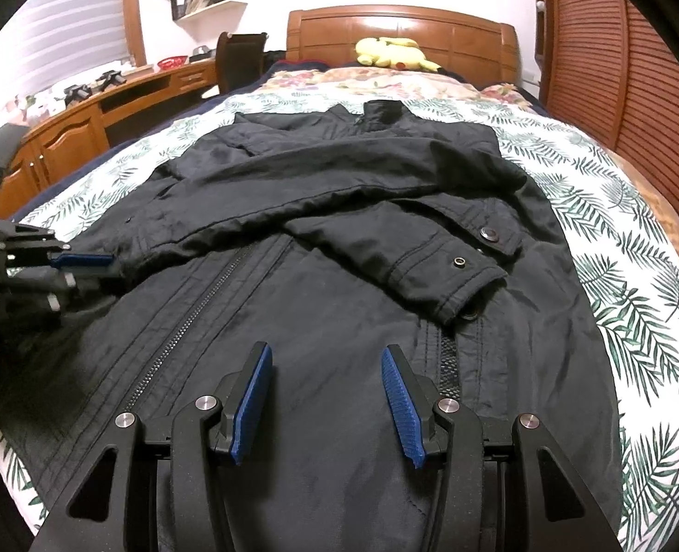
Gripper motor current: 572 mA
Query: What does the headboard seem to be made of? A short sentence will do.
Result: It looks like it's made of polished brown wood.
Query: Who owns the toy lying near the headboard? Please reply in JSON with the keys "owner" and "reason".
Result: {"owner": null, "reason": "The photo doesn't show who the toy belongs to, so I can't tell."}
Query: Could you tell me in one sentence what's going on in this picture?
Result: A robot's grippers with blue pads are positioned over a dark jacket laid out on a bed with a leafy cover, with wooden furniture around the room.
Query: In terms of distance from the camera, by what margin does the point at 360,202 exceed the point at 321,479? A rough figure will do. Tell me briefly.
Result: Approximately 0.13 metres.
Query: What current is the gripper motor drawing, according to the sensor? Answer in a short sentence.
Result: The gripper motor is drawing 572 mA.
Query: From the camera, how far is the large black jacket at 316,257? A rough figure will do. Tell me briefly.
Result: Estimated at 0.19 metres.
